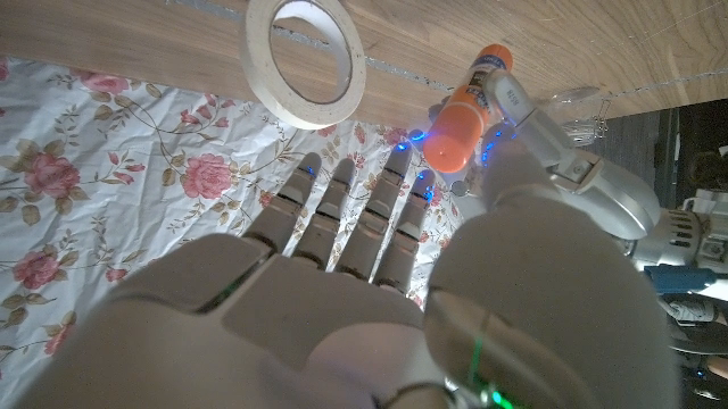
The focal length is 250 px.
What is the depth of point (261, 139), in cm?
52.0
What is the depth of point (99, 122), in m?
0.39
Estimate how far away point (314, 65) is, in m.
0.36
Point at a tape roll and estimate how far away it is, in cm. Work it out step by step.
Location: (309, 114)
Edges: (242, 64), (364, 64)
Size in pixels = 364 − 242 = 122 px
Real size ≈ 11.2 cm
Depth = focal length × real size ÷ size in pixels = 250 × 11.2 ÷ 122 = 23.0 cm
